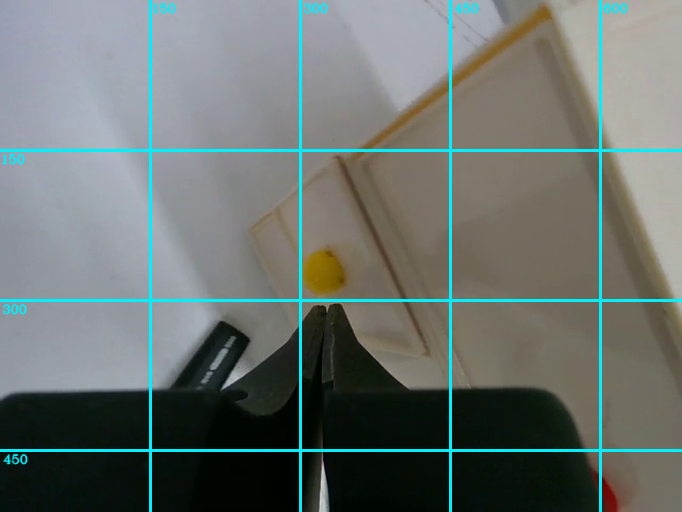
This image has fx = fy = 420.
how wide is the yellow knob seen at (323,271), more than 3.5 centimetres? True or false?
False.
